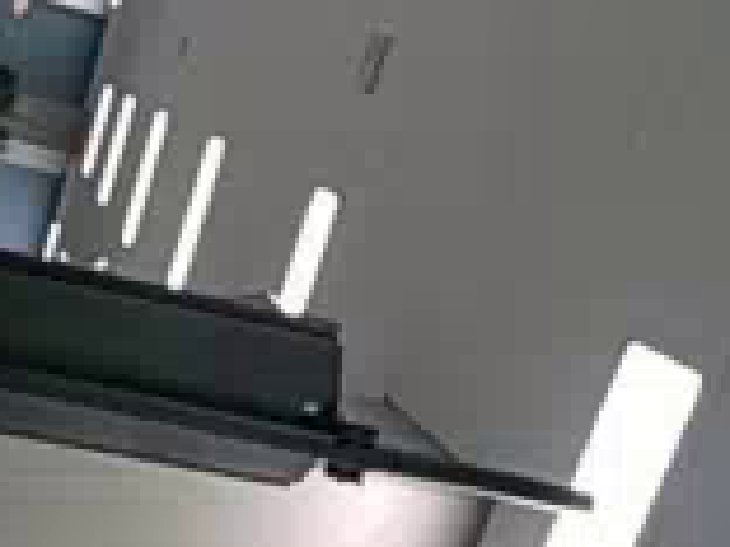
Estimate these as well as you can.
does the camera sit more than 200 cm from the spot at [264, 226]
yes

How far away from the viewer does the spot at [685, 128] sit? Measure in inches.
98.9 in, roughly.

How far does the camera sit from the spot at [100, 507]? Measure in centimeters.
241.1 cm from the camera.

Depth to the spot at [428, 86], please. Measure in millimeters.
The camera is 3757 mm from the spot at [428, 86].

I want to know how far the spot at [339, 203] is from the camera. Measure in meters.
I'd estimate 4.238 m.

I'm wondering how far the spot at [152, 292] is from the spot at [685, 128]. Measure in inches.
My estimate is 53.0 in.

